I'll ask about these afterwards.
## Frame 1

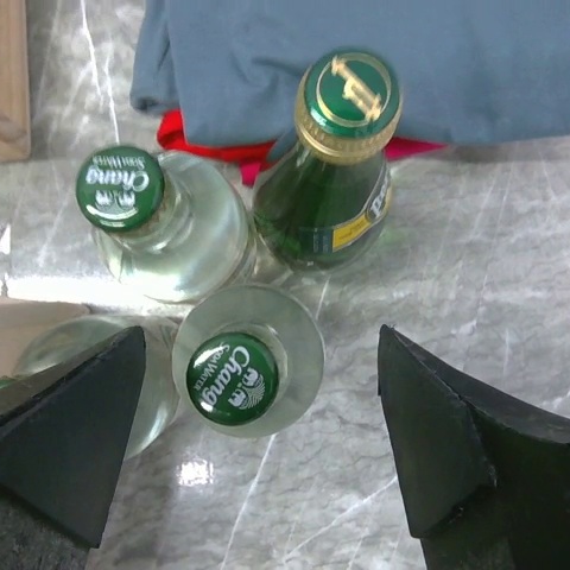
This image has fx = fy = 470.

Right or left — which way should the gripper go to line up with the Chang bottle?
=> Left
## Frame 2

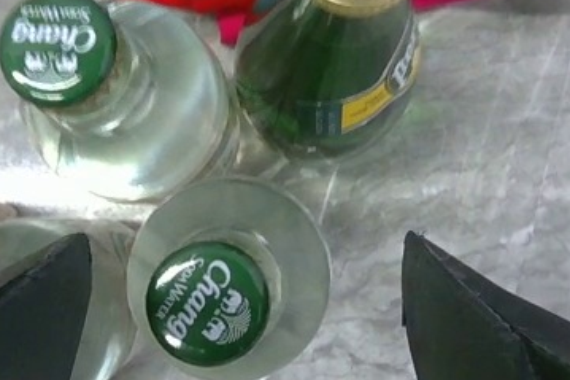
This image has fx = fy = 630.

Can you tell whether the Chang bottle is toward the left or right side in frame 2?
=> Left
